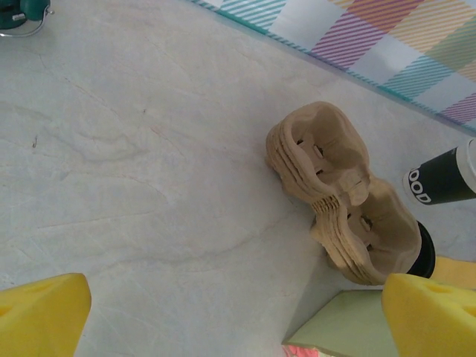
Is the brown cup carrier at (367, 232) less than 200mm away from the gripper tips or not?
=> no
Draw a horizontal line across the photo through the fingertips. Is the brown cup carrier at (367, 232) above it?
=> yes
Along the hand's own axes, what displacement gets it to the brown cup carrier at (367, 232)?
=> right 166mm, down 145mm, forward 227mm
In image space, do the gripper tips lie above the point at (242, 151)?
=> no
